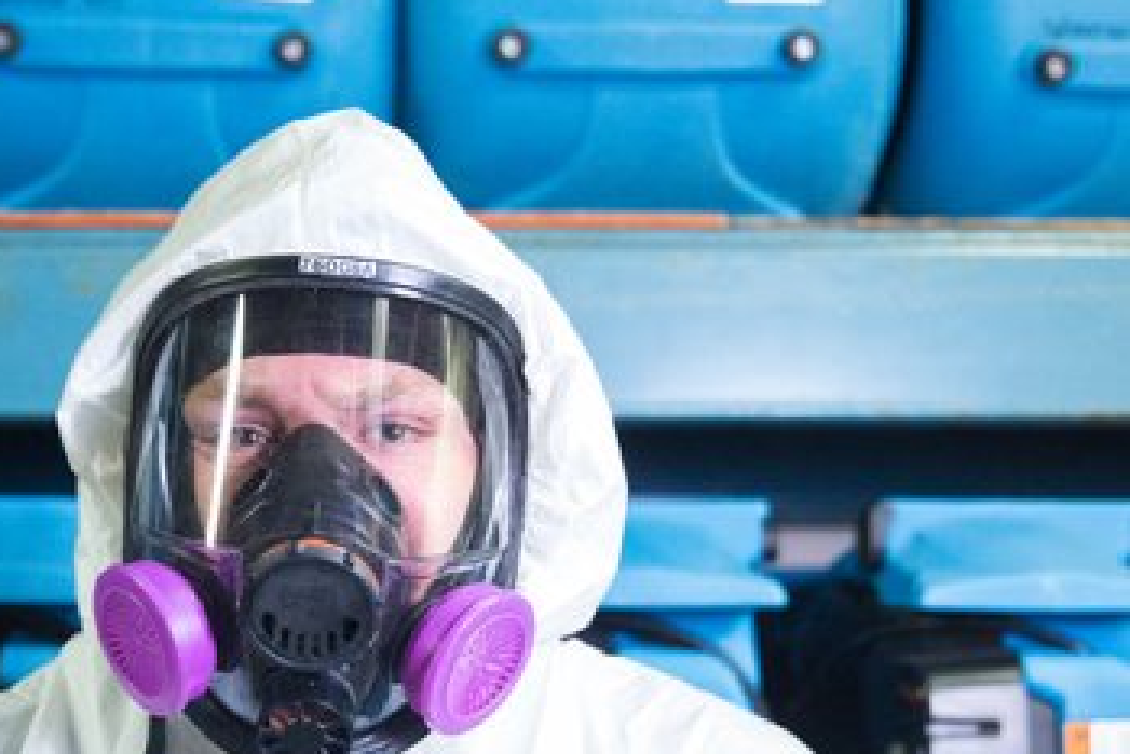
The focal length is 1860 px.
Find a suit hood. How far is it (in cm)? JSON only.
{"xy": [403, 228], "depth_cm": 97.0}
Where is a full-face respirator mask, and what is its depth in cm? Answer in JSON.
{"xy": [322, 509], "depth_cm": 92.1}
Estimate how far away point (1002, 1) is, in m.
1.41
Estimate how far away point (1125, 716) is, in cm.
131.8
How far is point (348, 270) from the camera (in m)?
0.95
